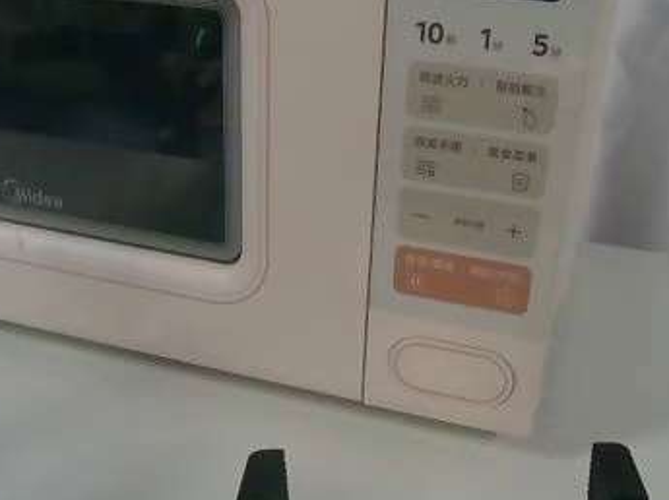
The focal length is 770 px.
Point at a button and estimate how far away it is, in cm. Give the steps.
Position in the image: (452, 367)
Edges: (388, 359), (512, 383)
Span in pixels = √((512 − 388)² + (383 − 359)²) = 126 px
Actual span ≈ 5.6 cm
Distance from the camera = focal length × actual span ÷ span in pixels = 770 × 5.6 ÷ 126 = 34.2 cm
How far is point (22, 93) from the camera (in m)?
0.356
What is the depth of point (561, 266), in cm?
32.0
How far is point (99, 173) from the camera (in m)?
0.361
